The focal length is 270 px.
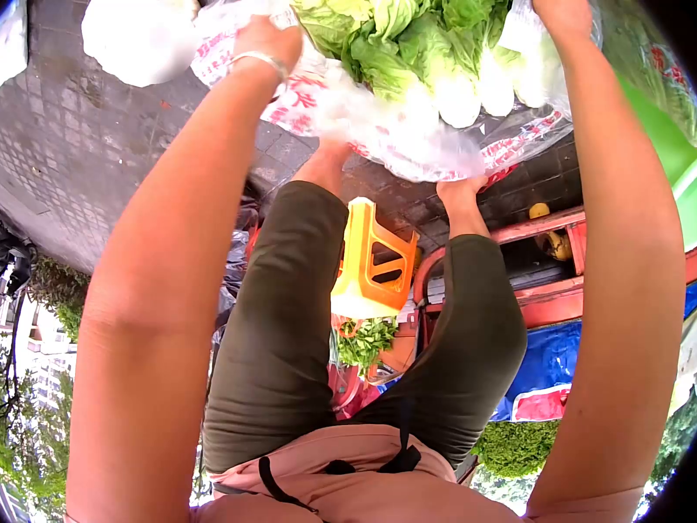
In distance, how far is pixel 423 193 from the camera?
0.729 metres

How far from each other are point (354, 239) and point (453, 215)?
29.9 cm

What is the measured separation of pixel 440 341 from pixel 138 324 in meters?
0.376

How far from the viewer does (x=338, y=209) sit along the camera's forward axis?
0.401 metres

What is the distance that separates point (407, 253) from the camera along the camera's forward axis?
86.0 centimetres

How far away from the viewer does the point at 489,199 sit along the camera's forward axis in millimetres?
688

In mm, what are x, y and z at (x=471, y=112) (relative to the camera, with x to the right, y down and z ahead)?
(239, -281, 413)

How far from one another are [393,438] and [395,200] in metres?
0.629

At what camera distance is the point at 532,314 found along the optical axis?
52.0 centimetres

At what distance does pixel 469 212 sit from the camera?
0.516 metres

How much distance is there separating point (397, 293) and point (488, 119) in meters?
0.543

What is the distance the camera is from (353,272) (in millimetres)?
728

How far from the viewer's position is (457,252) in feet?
1.471

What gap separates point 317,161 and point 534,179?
0.583 meters

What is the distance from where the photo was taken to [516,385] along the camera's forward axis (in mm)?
479

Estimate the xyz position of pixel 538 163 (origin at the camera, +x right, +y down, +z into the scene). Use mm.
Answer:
(503, -253, 536)

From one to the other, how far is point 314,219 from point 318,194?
1.87 inches

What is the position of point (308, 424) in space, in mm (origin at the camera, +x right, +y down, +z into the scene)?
(-46, 205, 291)
